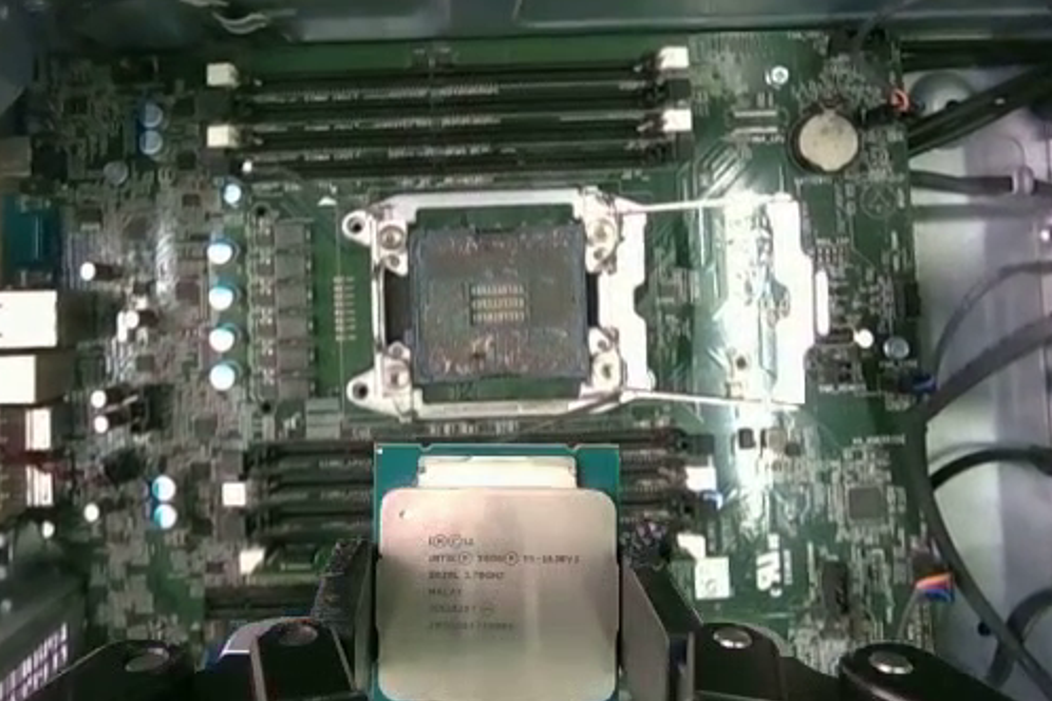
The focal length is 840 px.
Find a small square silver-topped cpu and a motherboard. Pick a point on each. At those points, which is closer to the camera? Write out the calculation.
Small square silver-topped cpu: at (495, 577), depth: about 14.8 cm
Motherboard: at (630, 243), depth: about 28.1 cm
Compare the depths: 14.8 < 28.1
Closer: small square silver-topped cpu
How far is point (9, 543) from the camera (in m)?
0.259
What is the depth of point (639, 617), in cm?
13.3
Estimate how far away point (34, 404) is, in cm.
26.2
